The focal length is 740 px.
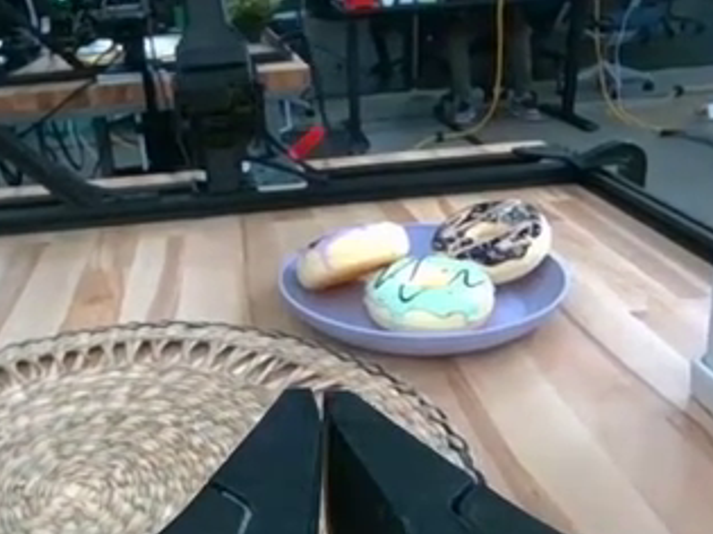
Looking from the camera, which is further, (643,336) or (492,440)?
(643,336)

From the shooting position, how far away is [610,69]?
430.5 cm

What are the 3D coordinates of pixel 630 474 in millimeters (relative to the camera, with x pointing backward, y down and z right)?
(-361, 98, 128)

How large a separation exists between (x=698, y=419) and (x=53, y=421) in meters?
0.345

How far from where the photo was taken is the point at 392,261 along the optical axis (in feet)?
1.751

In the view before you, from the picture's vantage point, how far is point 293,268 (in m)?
0.553

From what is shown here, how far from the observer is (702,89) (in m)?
4.436

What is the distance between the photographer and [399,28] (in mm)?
3971

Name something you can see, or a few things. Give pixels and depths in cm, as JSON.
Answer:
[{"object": "lavender plate", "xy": [517, 308], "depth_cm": 50.4}]

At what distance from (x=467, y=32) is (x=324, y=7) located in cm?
83.1

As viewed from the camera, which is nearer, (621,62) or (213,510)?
(213,510)

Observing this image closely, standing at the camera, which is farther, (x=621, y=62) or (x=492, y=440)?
(x=621, y=62)

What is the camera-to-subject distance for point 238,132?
2.391ft

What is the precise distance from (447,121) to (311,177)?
3.485 meters

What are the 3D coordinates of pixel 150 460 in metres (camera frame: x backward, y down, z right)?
(-0.358, 0.098, -0.104)

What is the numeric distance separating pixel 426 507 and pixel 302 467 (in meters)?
0.015

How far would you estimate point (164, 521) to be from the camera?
31.8cm

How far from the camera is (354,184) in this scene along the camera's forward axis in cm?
76.8
